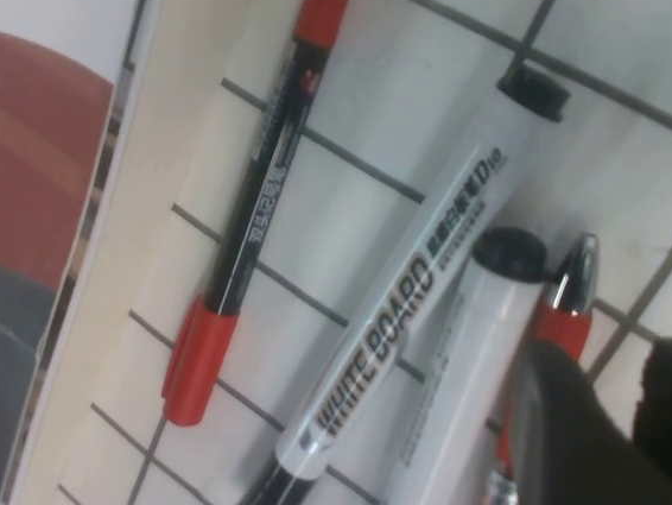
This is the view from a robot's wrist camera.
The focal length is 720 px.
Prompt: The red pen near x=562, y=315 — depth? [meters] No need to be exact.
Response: Its depth is about 0.15 m.

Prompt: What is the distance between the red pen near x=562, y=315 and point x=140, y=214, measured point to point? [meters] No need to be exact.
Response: Estimated: 0.12 m.

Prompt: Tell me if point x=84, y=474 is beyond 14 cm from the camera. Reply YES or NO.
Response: YES

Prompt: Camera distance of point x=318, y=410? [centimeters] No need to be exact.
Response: 18 cm, roughly.

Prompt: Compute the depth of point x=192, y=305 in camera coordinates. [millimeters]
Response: About 209 mm.

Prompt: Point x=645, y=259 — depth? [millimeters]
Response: It's about 152 mm away.

